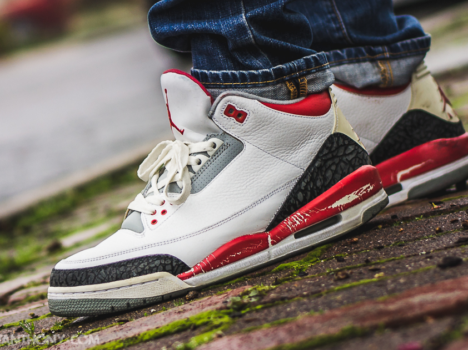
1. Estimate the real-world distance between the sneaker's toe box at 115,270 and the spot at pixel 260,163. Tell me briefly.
It comes to 14.8 cm.
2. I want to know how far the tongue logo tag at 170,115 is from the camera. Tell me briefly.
70.1 cm, roughly.
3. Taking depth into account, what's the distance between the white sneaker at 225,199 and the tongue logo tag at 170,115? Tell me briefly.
About 8.9 cm.
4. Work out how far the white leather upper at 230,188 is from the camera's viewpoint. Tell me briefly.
Roughly 67.7 cm.
